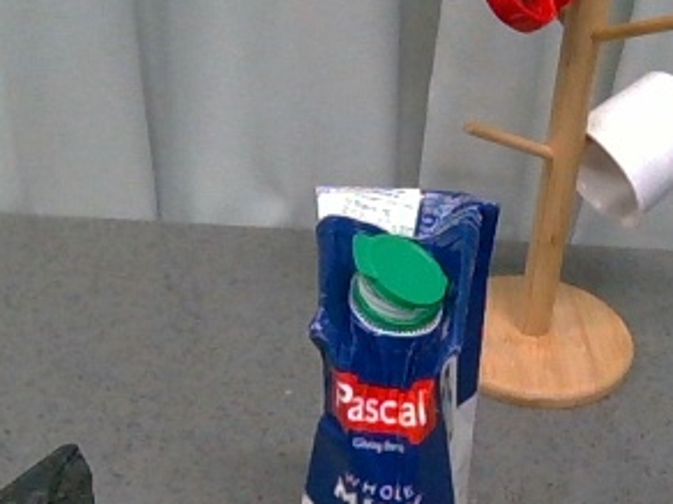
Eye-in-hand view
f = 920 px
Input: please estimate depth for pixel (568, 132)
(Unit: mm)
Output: Depth: 508 millimetres.
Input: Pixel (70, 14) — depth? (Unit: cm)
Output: I'd estimate 65.2 centimetres.
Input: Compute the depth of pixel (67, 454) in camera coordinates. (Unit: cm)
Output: It's about 9.8 centimetres away.
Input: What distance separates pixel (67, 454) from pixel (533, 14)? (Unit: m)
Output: Close to 0.364 metres.
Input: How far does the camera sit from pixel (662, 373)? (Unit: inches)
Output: It's about 22.5 inches away.
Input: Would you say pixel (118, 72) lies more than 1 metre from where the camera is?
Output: no
